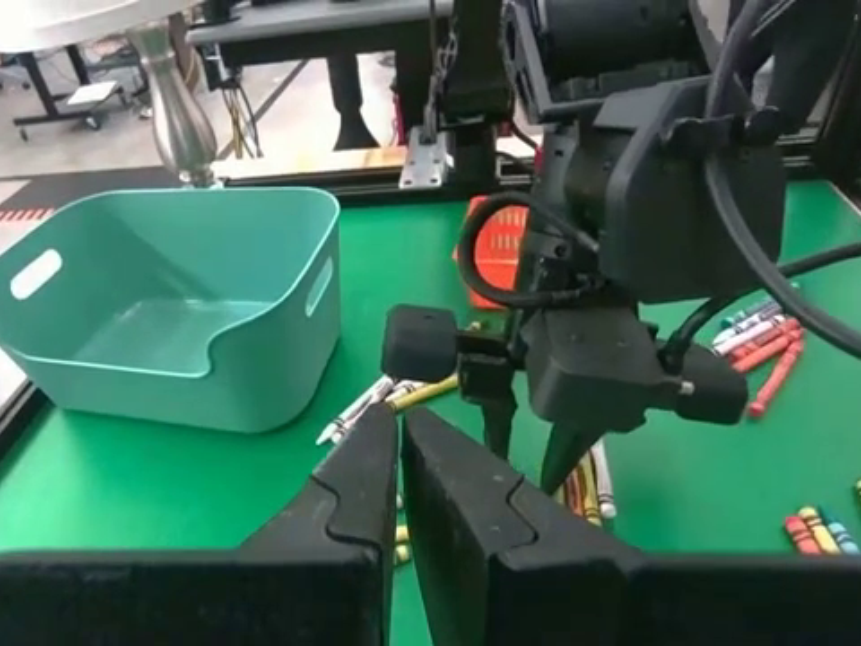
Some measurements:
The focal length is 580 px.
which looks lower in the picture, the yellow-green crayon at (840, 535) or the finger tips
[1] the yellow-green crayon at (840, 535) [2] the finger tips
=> 1
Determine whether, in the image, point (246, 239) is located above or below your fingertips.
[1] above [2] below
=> 1
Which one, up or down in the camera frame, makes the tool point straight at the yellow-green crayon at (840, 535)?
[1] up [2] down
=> 2
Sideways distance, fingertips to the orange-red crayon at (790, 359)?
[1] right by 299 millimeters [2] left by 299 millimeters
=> 1
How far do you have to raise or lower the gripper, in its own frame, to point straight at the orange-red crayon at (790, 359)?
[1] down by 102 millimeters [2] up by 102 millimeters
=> 1
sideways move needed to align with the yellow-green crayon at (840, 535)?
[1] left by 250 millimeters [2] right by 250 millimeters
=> 2
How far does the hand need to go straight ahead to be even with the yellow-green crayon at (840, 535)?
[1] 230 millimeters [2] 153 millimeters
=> 2
